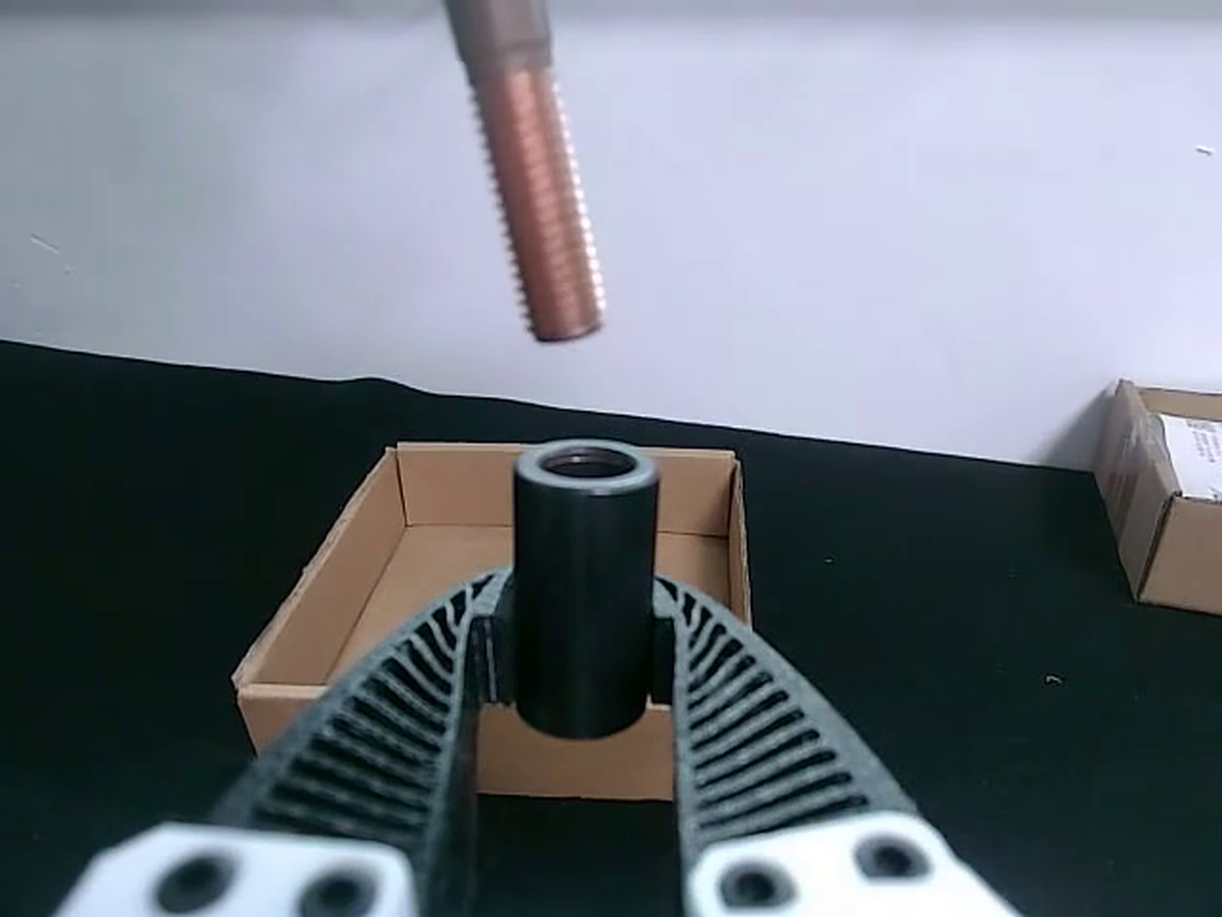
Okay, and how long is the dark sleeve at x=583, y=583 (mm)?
The real-world length of the dark sleeve at x=583, y=583 comes to approximately 41 millimeters.
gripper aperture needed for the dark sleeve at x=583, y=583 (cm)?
The dark sleeve at x=583, y=583 measures 2 centimeters across.
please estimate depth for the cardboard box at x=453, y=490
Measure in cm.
The camera sees the cardboard box at x=453, y=490 at a depth of 39 centimeters.
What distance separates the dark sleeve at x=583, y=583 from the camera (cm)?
The depth of the dark sleeve at x=583, y=583 is 11 centimeters.
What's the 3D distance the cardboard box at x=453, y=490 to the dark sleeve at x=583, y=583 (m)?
The cardboard box at x=453, y=490 and the dark sleeve at x=583, y=583 sit about 0.28 meters from each other.
